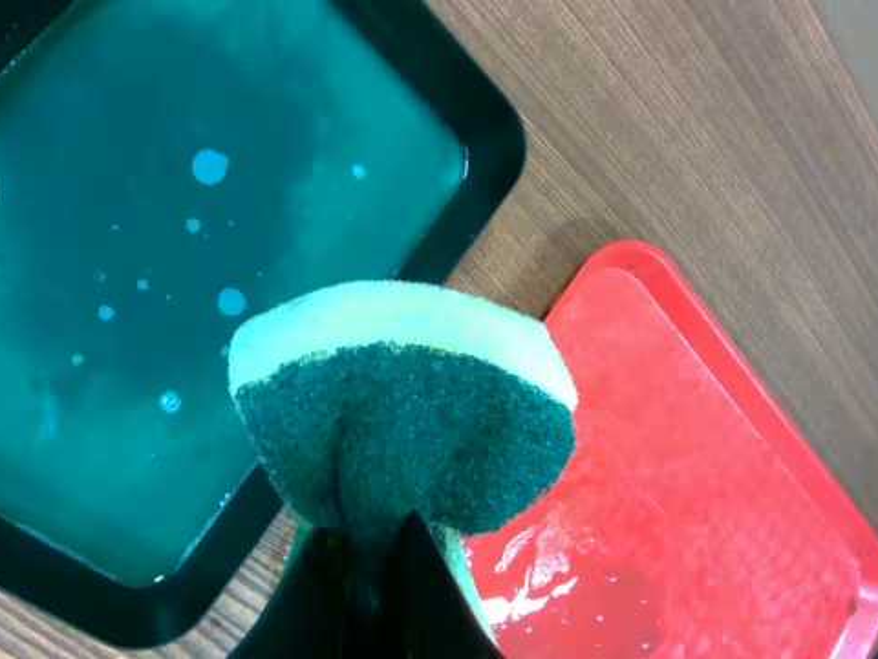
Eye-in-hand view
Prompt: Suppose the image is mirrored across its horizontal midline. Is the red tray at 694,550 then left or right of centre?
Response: right

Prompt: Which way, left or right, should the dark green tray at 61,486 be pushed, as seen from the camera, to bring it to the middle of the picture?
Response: right

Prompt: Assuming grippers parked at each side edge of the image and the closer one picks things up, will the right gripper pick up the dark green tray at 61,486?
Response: no

